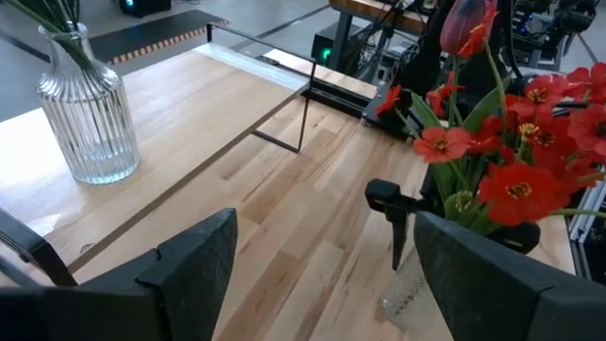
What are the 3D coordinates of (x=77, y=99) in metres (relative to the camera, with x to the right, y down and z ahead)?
(-0.168, -0.053, 0.234)

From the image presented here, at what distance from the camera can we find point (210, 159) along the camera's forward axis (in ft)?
1.098

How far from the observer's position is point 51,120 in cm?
24.5

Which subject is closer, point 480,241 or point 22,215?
point 480,241

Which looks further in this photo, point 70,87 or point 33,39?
point 33,39

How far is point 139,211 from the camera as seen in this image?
0.267m

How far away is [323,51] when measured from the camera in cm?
214.9

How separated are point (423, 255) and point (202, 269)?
0.218 feet

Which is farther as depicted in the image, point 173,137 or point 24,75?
point 24,75

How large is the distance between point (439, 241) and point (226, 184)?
452mm

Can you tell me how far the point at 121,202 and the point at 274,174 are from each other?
0.296 m

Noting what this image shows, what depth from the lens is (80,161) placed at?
0.266m

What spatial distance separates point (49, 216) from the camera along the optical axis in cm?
24.9

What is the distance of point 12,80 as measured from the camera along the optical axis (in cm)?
207.2

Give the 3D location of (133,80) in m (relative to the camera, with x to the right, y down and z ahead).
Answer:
(-0.225, -0.119, 0.419)

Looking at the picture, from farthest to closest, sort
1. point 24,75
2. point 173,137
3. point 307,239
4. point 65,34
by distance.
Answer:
1. point 24,75
2. point 307,239
3. point 173,137
4. point 65,34

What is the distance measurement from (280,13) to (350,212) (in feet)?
12.847

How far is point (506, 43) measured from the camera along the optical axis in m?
0.399

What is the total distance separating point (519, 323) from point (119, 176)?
310 mm

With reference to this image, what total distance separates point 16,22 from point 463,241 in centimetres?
384.7

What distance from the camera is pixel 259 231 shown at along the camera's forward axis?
1.489 ft

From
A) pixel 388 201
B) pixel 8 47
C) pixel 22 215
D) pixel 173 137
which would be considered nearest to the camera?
pixel 22 215

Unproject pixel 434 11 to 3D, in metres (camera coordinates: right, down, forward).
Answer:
(0.224, -0.271, 0.538)
